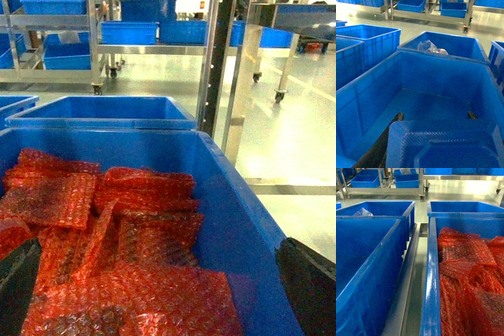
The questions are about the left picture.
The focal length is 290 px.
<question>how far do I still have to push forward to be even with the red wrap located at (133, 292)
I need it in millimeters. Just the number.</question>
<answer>89</answer>
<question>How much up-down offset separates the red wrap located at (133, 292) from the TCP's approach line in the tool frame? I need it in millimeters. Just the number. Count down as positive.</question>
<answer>133</answer>
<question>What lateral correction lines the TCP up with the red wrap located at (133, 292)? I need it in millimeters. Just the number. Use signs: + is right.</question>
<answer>-7</answer>
